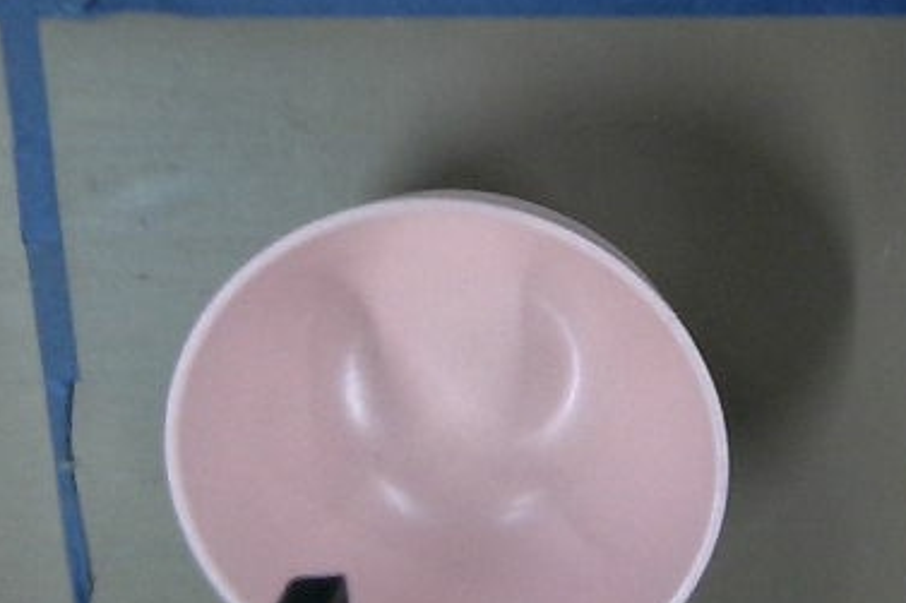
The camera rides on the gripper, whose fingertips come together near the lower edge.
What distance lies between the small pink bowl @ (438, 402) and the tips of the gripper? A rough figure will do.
6 in.
